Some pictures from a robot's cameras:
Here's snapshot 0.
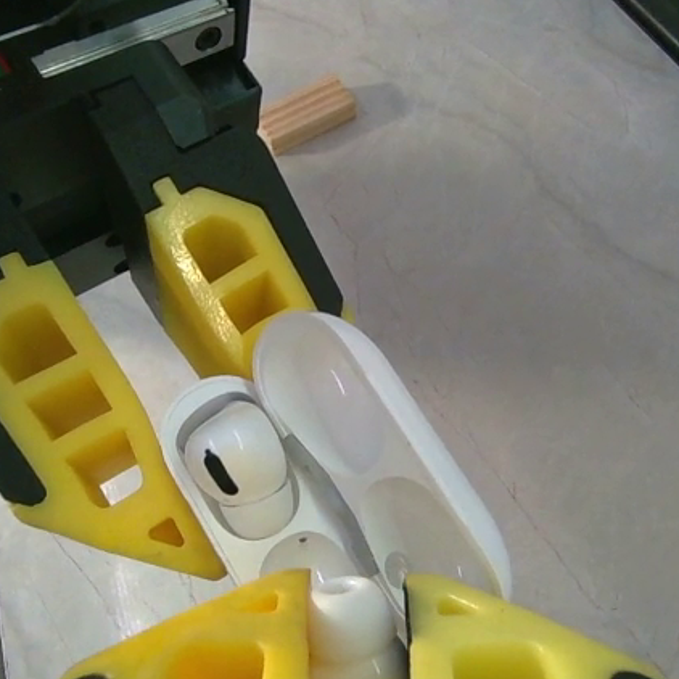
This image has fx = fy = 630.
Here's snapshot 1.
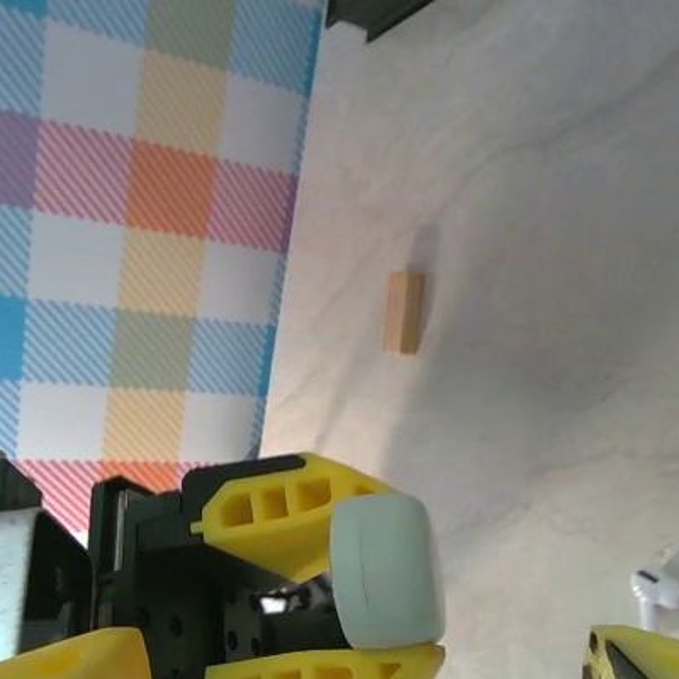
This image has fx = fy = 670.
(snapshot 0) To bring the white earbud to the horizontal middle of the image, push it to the right.
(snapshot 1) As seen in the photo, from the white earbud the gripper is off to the left.
